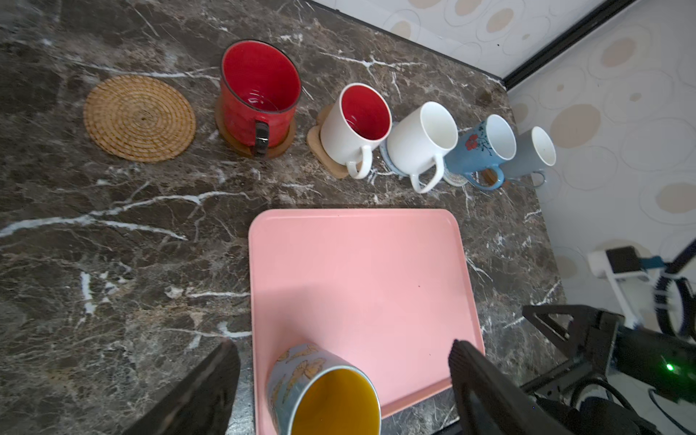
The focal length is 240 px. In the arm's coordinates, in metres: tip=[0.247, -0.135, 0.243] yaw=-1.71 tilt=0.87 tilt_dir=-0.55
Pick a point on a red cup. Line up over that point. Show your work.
Red cup: pixel (259, 83)
Where the gripper would land: (260, 321)
Gap right in the picture ≈ -0.033 m
Gap up in the picture ≈ 0.286 m
Picture right, in the arm's axes = (cos(yaw), sin(yaw)) = (cos(-1.71), sin(-1.71)) = (-0.139, -0.990)
Picture up, in the arm's axes = (-sin(yaw), cos(yaw)) = (0.990, -0.139)
Move = gap right * picture right + gap up * picture up = -0.033 * (-0.139, -0.990) + 0.286 * (0.990, -0.139) = (0.288, -0.007) m
New position = tip + move = (0.247, -0.135) + (0.288, -0.007) = (0.535, -0.142) m
Length of the move = sqrt(0.288^2 + (-0.007)^2) = 0.288 m
Lined up already (within 0.02 m)? 0.288 >= 0.02, so no
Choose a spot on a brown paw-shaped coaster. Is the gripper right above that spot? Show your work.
Brown paw-shaped coaster: pixel (240, 148)
Where the gripper would land: (260, 321)
Gap right in the picture ≈ -0.046 m
Gap up in the picture ≈ 0.204 m
Picture right, in the arm's axes = (cos(yaw), sin(yaw)) = (cos(-1.71), sin(-1.71)) = (-0.139, -0.990)
Picture up, in the arm's axes = (-sin(yaw), cos(yaw)) = (0.990, -0.139)
Move = gap right * picture right + gap up * picture up = -0.046 * (-0.139, -0.990) + 0.204 * (0.990, -0.139) = (0.208, 0.017) m
New position = tip + move = (0.247, -0.135) + (0.208, 0.017) = (0.455, -0.118) m
Length of the move = sqrt(0.208^2 + 0.017^2) = 0.209 m
Lined up (within 0.02 m)? 0.209 >= 0.02, so no
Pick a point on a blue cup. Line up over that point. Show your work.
Blue cup: pixel (487, 147)
Where the gripper would land: (260, 321)
Gap right in the picture ≈ 0.335 m
Gap up in the picture ≈ 0.255 m
Picture right, in the arm's axes = (cos(yaw), sin(yaw)) = (cos(-1.71), sin(-1.71)) = (-0.139, -0.990)
Picture up, in the arm's axes = (-sin(yaw), cos(yaw)) = (0.990, -0.139)
Move = gap right * picture right + gap up * picture up = 0.335 * (-0.139, -0.990) + 0.255 * (0.990, -0.139) = (0.206, -0.367) m
New position = tip + move = (0.247, -0.135) + (0.206, -0.367) = (0.453, -0.502) m
Length of the move = sqrt(0.206^2 + (-0.367)^2) = 0.421 m
Lined up already (within 0.02 m)? 0.421 >= 0.02, so no
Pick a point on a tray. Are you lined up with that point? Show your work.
Tray: pixel (361, 286)
Where the gripper would land: (260, 321)
Gap right in the picture ≈ 0.141 m
Gap up in the picture ≈ 0.041 m
Picture right, in the arm's axes = (cos(yaw), sin(yaw)) = (cos(-1.71), sin(-1.71)) = (-0.139, -0.990)
Picture up, in the arm's axes = (-sin(yaw), cos(yaw)) = (0.990, -0.139)
Move = gap right * picture right + gap up * picture up = 0.141 * (-0.139, -0.990) + 0.041 * (0.990, -0.139) = (0.021, -0.145) m
New position = tip + move = (0.247, -0.135) + (0.021, -0.145) = (0.268, -0.280) m
Length of the move = sqrt(0.021^2 + (-0.145)^2) = 0.147 m
Lined up (within 0.02 m)? 0.147 >= 0.02, so no
